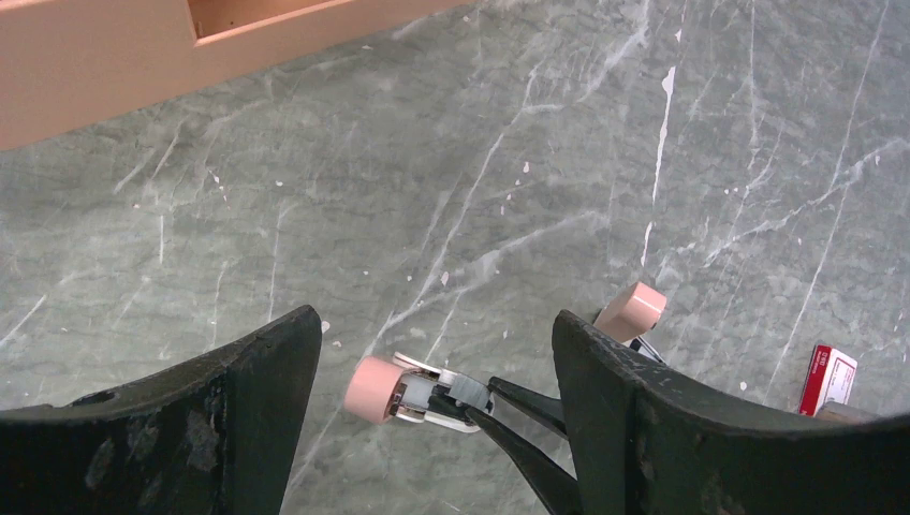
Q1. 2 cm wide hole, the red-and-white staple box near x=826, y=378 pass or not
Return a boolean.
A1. false

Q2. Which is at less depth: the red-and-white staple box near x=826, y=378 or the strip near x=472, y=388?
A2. the strip

